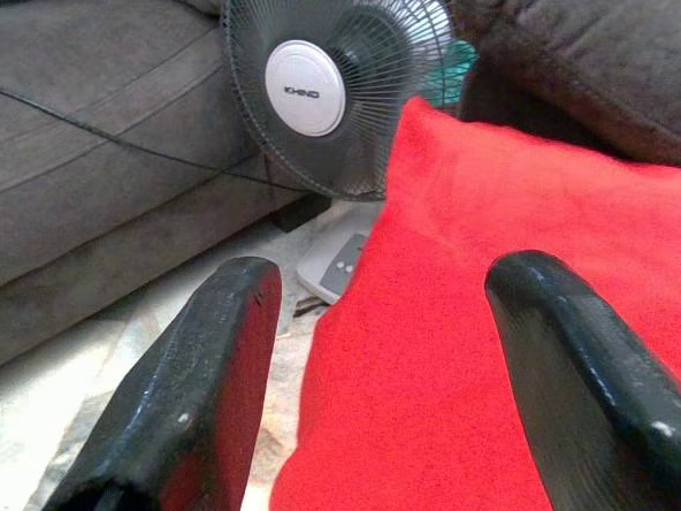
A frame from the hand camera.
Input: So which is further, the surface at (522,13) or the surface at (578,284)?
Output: The surface at (522,13).
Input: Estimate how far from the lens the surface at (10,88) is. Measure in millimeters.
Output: 535 millimeters.
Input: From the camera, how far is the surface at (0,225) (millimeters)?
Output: 547 millimeters.
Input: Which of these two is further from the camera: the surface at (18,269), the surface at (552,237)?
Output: The surface at (18,269).
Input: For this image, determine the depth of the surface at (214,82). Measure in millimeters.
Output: 627 millimeters.
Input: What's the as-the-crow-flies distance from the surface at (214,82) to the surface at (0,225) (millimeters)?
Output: 310 millimeters.
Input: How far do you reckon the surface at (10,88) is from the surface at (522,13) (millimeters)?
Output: 552 millimeters.
